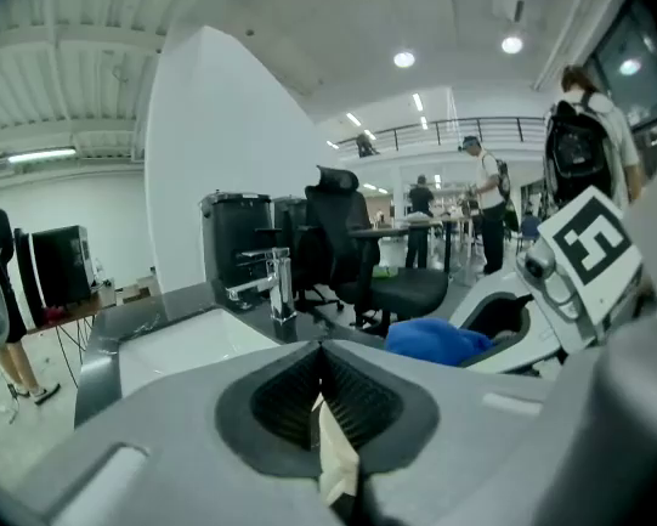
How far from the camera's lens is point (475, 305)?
0.497 feet

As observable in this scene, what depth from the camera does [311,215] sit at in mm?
1006

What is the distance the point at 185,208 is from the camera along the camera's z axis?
95.3 centimetres

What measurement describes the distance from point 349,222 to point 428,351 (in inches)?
40.18

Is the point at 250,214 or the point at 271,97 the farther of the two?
the point at 271,97

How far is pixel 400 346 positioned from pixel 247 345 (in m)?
0.42

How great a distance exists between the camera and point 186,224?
3.190ft

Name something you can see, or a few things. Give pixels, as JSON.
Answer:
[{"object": "mug", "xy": [335, 450]}]

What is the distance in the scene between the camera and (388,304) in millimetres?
740

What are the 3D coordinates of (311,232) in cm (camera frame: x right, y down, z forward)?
(-9.5, -17.0, 100.7)

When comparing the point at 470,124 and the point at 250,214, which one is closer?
the point at 250,214

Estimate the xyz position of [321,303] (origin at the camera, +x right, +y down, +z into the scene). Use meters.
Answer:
(-0.055, 0.311, 1.398)

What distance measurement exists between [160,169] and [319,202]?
98.5cm

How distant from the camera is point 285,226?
201.6 centimetres

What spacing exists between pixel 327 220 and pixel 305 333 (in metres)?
0.73

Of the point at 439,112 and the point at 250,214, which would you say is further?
the point at 439,112

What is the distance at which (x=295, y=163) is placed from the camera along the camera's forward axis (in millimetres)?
2755

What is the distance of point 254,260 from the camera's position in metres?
1.44
